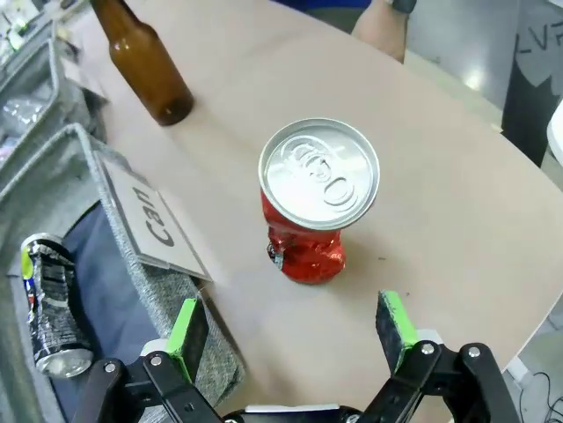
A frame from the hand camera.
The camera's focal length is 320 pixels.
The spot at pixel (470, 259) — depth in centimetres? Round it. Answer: 21
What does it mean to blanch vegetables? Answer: Boil briefly, then cool in ice water
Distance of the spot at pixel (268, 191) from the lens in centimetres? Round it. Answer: 13
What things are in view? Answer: Red can, brown bottle, black can, grey bins, label, table, gripper, person's arm
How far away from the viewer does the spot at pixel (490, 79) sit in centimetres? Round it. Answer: 125
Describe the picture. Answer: A crushed red can and a brown bottle are on a table beside grey fabric bins, one of them labelled "Can", with a black gripper in front.
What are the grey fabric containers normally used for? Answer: They are normally used for storing or sorting items.
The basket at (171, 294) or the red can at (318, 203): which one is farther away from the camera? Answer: basket
